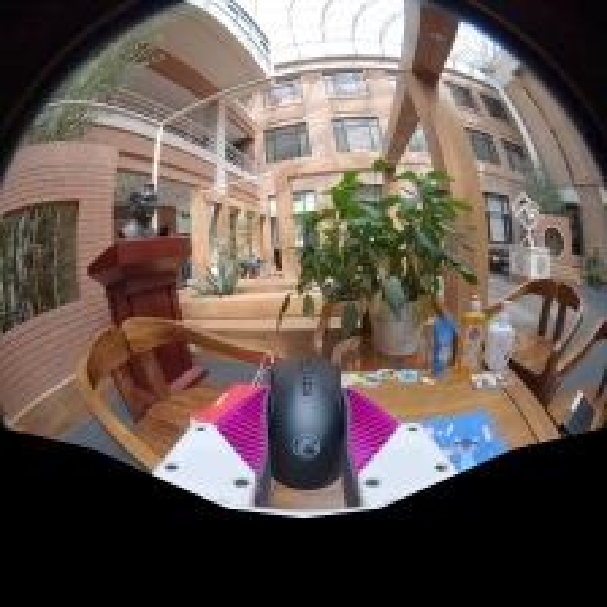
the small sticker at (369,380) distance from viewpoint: 593 millimetres
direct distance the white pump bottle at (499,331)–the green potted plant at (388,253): 602 millimetres
